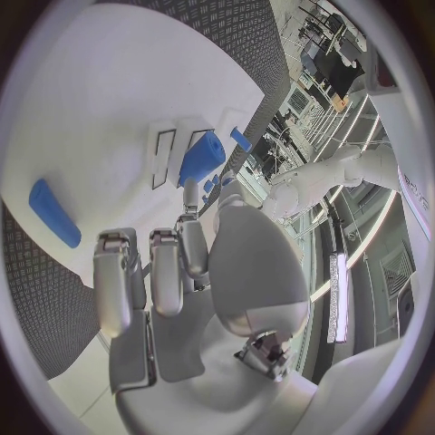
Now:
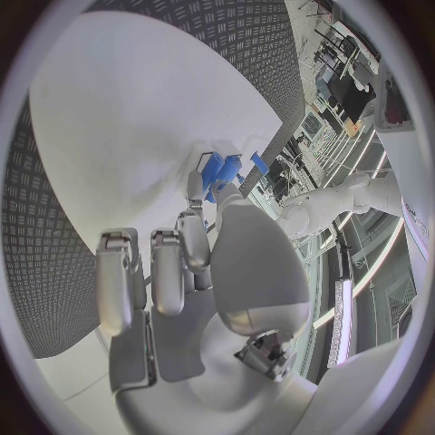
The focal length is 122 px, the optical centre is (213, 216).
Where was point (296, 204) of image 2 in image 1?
[285, 181]
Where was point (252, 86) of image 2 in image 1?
[219, 49]
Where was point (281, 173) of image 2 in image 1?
[269, 151]
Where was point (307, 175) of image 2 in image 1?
[295, 150]
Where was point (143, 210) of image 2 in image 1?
[109, 208]
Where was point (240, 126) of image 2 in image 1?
[211, 97]
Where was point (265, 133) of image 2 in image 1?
[246, 106]
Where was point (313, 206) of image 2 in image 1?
[302, 182]
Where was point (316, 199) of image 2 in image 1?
[306, 175]
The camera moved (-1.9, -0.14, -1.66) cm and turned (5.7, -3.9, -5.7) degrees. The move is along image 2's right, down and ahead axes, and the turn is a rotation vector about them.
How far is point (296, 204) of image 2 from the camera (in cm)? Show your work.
Match in image 1: (285, 181)
Lens distortion: too large to triangulate
Depth ≈ 33.7 cm
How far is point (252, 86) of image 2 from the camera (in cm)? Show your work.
Match in image 1: (219, 49)
Lens distortion: too large to triangulate
Depth ≈ 9.8 cm
